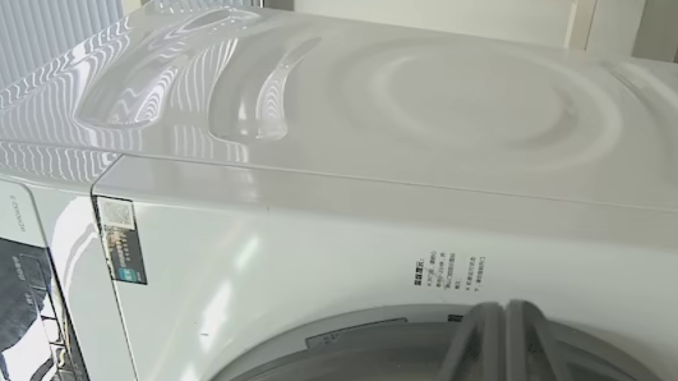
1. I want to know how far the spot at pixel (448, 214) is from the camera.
0.428m, roughly.
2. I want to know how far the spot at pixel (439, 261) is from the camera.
0.409m, roughly.
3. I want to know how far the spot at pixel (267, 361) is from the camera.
0.456m, roughly.
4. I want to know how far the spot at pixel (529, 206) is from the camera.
0.439m, roughly.
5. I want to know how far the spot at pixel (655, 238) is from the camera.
0.402m, roughly.
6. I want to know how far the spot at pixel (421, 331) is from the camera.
0.424m, roughly.
